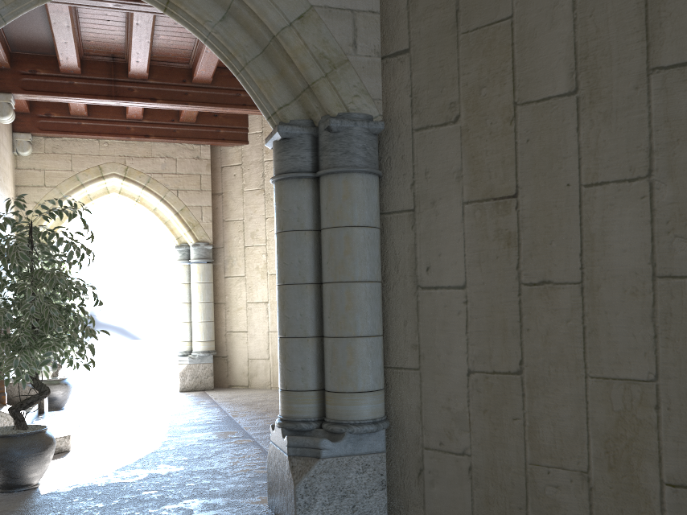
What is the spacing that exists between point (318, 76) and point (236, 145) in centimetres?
587

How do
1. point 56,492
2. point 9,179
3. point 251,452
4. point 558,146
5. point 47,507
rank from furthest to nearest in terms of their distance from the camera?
point 9,179 > point 251,452 > point 56,492 > point 47,507 > point 558,146

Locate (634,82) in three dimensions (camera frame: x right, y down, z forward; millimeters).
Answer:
(980, -588, 2418)

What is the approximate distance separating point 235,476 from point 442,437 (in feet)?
5.19

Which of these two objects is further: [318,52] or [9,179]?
[9,179]

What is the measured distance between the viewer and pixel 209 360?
8.49 metres

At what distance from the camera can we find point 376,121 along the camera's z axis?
3.07 metres

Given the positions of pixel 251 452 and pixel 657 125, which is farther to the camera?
pixel 251 452

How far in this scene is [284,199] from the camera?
10.3 ft

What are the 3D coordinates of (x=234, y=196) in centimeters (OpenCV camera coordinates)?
(-132, -73, 879)

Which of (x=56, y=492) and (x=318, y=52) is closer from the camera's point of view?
(x=318, y=52)

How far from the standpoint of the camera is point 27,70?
21.8 feet

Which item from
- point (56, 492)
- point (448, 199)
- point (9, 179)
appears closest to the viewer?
point (448, 199)

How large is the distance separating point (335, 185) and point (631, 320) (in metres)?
1.31

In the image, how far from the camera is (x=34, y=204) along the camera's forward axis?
8086 mm

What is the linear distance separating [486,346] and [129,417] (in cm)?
459

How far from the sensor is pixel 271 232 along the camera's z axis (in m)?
8.51

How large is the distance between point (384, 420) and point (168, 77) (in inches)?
197

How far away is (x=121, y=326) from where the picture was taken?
32.9ft

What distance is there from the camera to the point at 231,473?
13.4 feet

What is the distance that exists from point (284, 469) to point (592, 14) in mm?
2148

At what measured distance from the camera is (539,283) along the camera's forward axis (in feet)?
8.63

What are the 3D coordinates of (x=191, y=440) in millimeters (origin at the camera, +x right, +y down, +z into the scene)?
(-1114, 1345, 5191)
